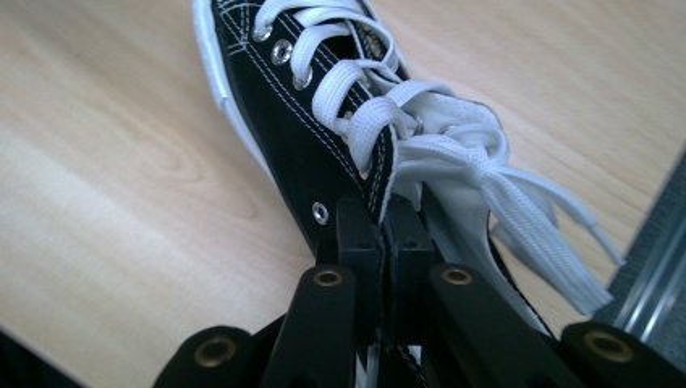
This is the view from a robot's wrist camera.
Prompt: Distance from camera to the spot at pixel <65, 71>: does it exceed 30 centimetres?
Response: no

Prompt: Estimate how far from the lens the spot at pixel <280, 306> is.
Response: 18.5 centimetres

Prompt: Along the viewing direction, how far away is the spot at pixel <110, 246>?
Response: 18.4 centimetres

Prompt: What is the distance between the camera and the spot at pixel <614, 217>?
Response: 19.7 centimetres

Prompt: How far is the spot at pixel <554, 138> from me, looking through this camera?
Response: 20.1 centimetres

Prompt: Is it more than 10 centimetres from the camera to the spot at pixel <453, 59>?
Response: yes

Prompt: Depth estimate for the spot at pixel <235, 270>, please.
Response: 18.6 centimetres

